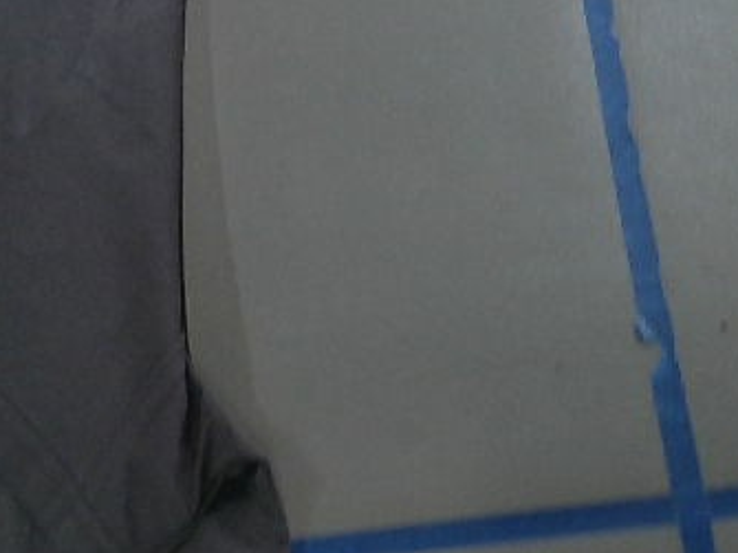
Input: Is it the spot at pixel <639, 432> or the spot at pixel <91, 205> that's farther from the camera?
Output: spot at pixel <91, 205>
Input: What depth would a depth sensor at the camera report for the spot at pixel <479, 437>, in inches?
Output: 13.5
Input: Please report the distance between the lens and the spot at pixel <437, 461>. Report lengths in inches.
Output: 13.6
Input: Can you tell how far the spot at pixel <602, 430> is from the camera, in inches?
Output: 13.2
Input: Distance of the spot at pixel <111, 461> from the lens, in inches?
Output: 14.7
